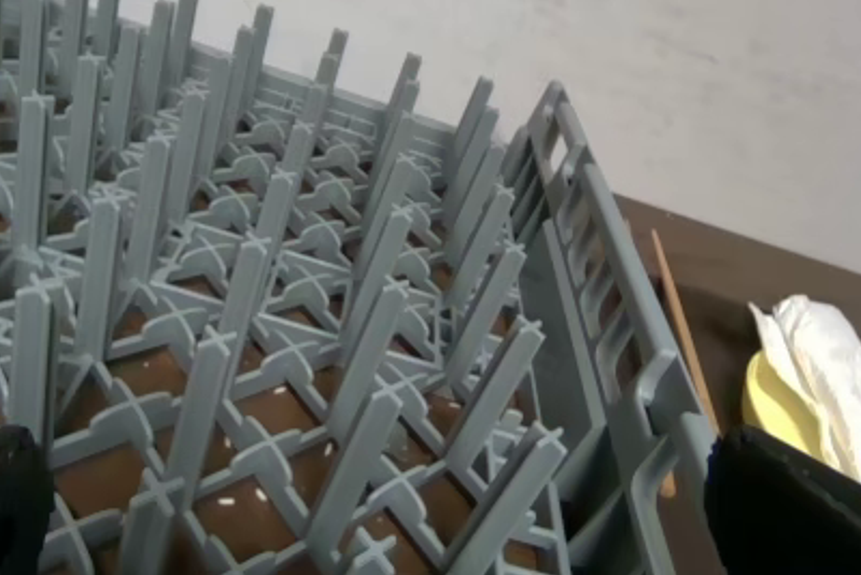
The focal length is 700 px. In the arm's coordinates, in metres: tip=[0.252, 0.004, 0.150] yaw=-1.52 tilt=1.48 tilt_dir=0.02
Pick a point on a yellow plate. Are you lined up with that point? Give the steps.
Yellow plate: at (778, 412)
Where the gripper would land if lowered straight down: below the image
Error right in the image ≈ 0.297 m
Error up in the image ≈ 0.223 m
Image right, in the arm's axes = (cos(yaw), sin(yaw)) = (cos(-1.52), sin(-1.52)) = (0.051, -0.999)
Image up, in the arm's axes = (-sin(yaw), cos(yaw)) = (0.999, 0.051)
Move = error right × image right + error up × image up = 0.297 × (0.051, -0.999) + 0.223 × (0.999, 0.051) = (0.238, -0.285) m
Goal = tip + move = (0.252, 0.004) + (0.238, -0.285) = (0.490, -0.281) m
Distance to move = √(0.238² + (-0.285)²) = 0.371 m
Lined up (within 0.02 m)? 0.371 ≥ 0.02, so no
